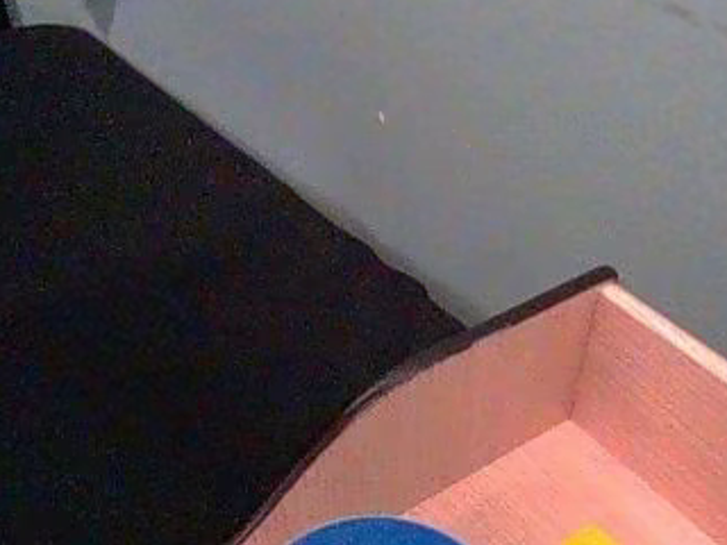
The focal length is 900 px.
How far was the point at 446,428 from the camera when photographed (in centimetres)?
24.4

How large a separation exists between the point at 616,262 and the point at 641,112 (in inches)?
2.54

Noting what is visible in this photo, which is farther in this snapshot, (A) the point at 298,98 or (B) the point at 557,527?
(A) the point at 298,98

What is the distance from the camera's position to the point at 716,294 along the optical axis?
32.6cm

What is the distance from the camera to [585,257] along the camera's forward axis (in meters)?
0.377

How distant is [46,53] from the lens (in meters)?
0.717

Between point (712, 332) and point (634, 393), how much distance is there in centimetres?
9.7

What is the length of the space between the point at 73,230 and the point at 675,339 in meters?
0.384

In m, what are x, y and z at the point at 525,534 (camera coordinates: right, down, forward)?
(0.046, 0.075, 0.249)

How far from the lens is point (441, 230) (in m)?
0.453

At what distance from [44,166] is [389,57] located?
26.5 cm

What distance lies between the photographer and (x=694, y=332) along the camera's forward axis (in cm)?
34.2

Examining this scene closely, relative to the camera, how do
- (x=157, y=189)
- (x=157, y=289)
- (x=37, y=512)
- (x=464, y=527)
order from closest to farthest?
1. (x=464, y=527)
2. (x=37, y=512)
3. (x=157, y=289)
4. (x=157, y=189)

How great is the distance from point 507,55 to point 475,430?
0.575 feet

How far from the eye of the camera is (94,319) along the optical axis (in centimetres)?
45.9

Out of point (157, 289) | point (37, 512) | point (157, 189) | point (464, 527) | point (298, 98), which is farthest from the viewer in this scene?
point (157, 189)

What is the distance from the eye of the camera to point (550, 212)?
0.383 metres

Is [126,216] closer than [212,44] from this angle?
Yes

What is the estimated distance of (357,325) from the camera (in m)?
0.451

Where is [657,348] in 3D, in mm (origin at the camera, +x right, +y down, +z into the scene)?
(79, 21, 240)

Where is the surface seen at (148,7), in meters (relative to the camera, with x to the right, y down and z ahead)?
(-0.150, -0.183, 0.639)

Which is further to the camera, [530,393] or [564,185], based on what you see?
[564,185]

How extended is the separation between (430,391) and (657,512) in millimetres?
82
